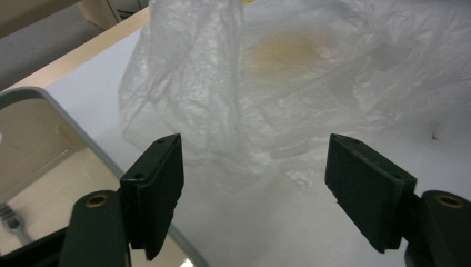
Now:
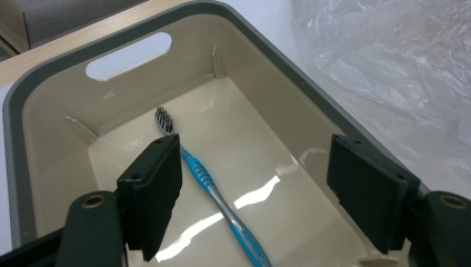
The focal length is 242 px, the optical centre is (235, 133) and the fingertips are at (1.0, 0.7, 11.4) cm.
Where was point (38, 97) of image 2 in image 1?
out of view
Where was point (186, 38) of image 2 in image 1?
[18, 125]
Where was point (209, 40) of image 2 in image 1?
[46, 121]
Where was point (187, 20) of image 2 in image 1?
[7, 109]
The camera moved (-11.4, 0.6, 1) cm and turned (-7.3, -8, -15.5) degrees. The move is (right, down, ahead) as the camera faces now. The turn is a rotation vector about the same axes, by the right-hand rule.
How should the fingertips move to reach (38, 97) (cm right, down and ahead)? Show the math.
Same point in image 1: out of view, so can't triangulate
Estimated depth ≈ 20.0 cm
Right of the camera ≈ -16.5 cm
Down from the camera ≈ -3.0 cm
From the fingertips = (right, down, depth) − fingertips = (-16.5, -3.0, 20.0) − (1.0, 0.7, 11.4) = (-17.5, -3.7, 8.6) cm
Between the fingers? no
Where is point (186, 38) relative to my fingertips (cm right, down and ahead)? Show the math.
Same point in image 1: (18, 125)
Lens distortion: small
Without the rotation = (18, 125) rotated by (7.3, 8, 15.5) degrees = (80, 47)
Parallax in x = 80 − 186 = -106 px
Pixels from centre = 80 − 235 = -155 px
Depth = (focal length × move right − pixels from centre × move ahead) ÷ parallax = (242 × (-11.4) − (-155) × 1) ÷ (-106) = (-2758.8 − (-155)) ÷ (-106) = -2603.8 ÷ (-106) = 24.6 cm
Right of the camera = (x − centre x) × depth ÷ focal length = (186 − 235) × 24.6 ÷ 242 = -5.0 cm
Down from the camera = (y − centre y) × depth ÷ focal length = (38 − 133) × 24.6 ÷ 242 = -9.7 cm
From the fingertips = (right, down, depth) − fingertips = (-5.0, -9.7, 24.6) − (1.0, 0.7, 11.4) = (-6.0, -10.4, 13.2) cm
Between the fingers? no
